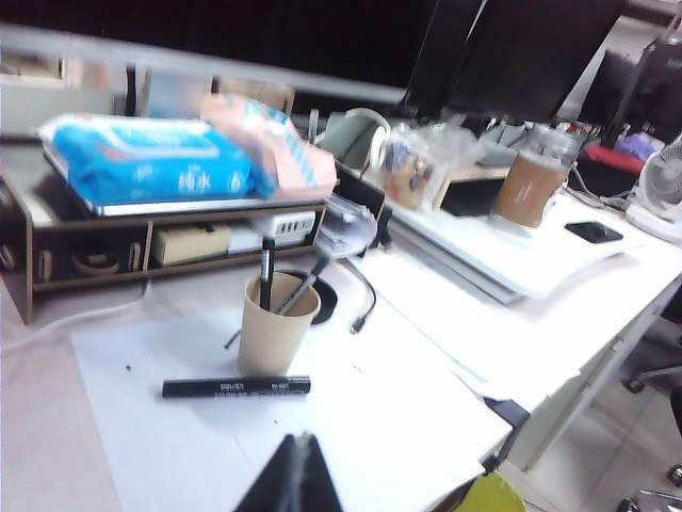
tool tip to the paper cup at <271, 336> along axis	0.288 metres
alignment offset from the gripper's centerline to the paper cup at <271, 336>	0.066 metres to the left / 0.200 metres down
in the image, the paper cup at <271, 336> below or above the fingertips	above
